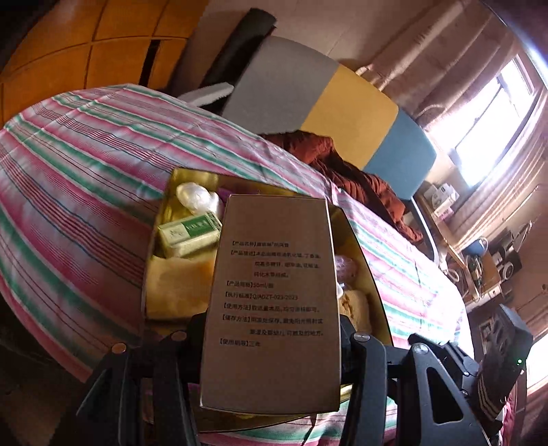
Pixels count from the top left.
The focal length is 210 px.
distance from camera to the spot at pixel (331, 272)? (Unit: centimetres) ~8.9 centimetres
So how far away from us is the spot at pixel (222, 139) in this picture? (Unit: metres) ~0.411 metres
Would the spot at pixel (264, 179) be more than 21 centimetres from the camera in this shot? yes
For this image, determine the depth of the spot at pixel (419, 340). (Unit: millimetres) ~186 millimetres
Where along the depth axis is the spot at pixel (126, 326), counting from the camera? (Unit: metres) ~0.155 metres
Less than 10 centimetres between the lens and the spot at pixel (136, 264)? no
